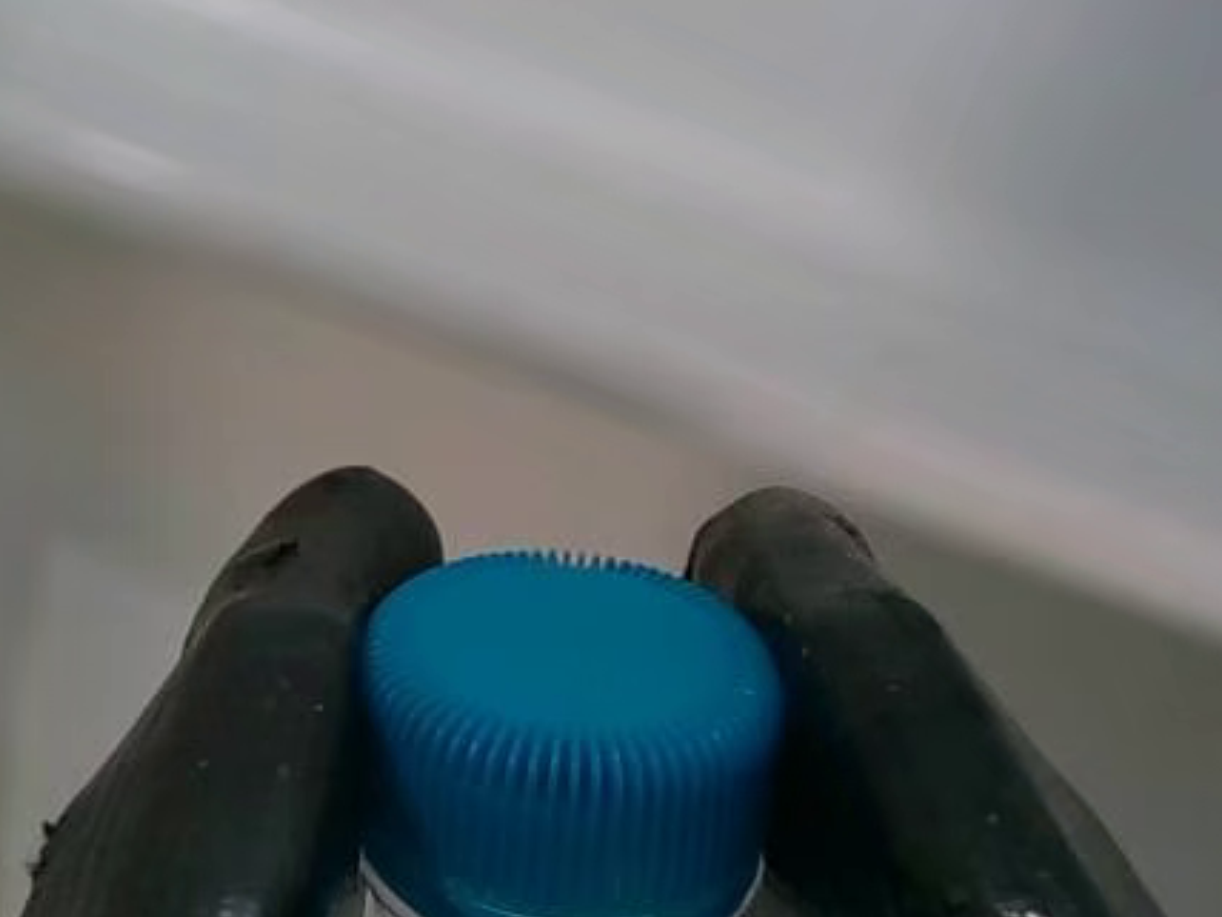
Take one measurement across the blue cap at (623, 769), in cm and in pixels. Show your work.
True span ≈ 2.4 cm
Endpoints: (377, 736), (764, 788)
Span in pixels = sqrt((764 - 377)^2 + (788 - 736)^2) = 390 px
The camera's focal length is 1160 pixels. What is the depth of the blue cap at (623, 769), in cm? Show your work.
Depth = focal length * true span / span in pixels = 1160 * 2.4 / 390 = 7.1 cm
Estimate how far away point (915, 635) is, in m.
0.072
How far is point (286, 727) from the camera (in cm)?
6.4
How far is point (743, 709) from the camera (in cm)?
7.2
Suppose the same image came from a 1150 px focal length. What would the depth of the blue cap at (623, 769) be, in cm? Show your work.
Depth = focal length * true span / span in pixels = 1150 * 2.4 / 390 = 7.1 cm
